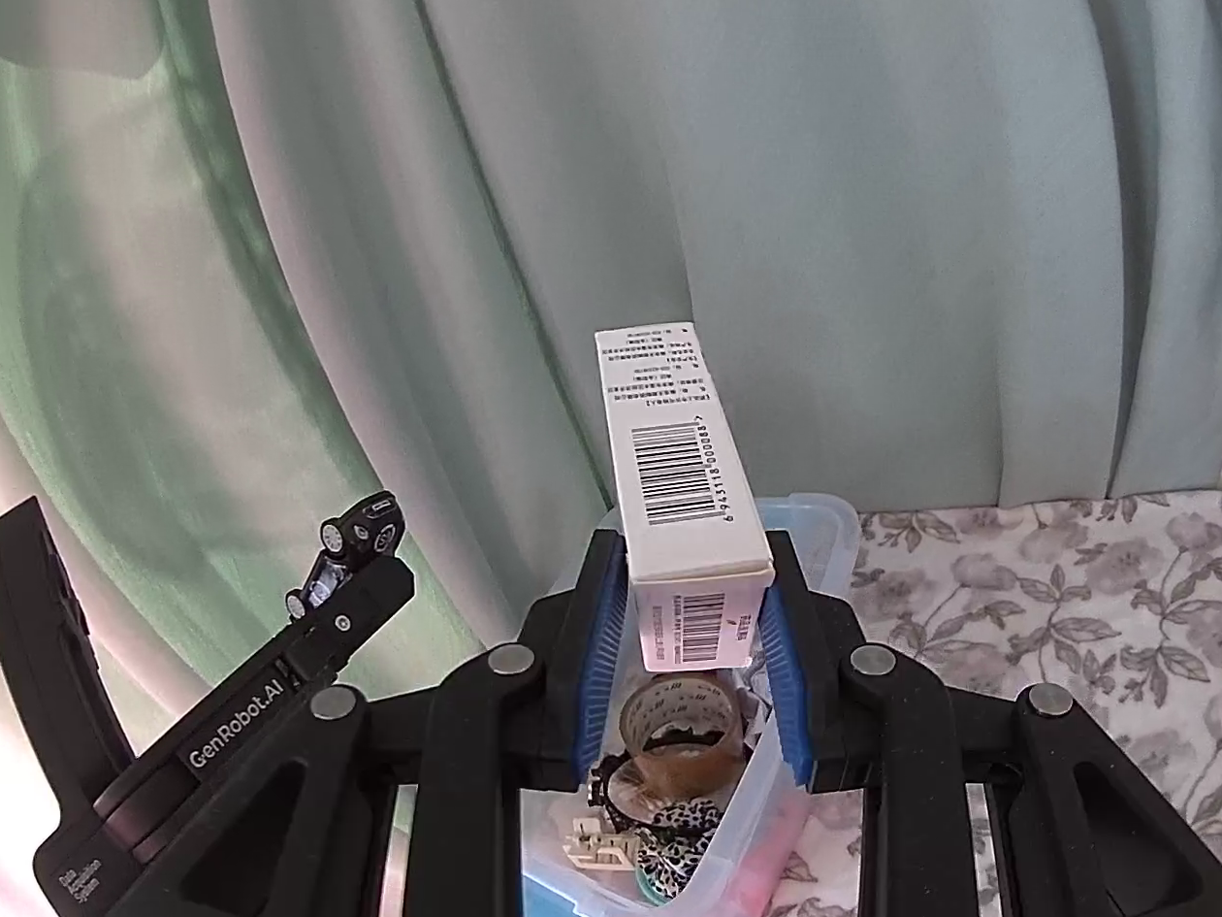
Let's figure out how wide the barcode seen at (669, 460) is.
0.014 meters
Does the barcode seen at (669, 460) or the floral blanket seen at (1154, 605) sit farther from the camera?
the floral blanket
